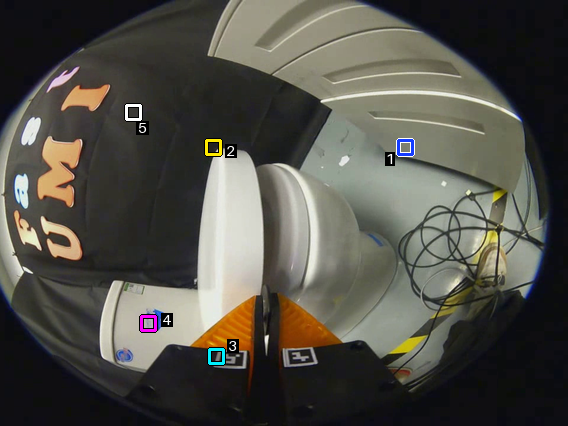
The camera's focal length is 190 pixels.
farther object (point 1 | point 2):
Point 2
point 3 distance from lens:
5.6 centimeters
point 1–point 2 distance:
82.0 centimeters
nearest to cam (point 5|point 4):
Point 4
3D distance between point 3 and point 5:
104.5 centimeters
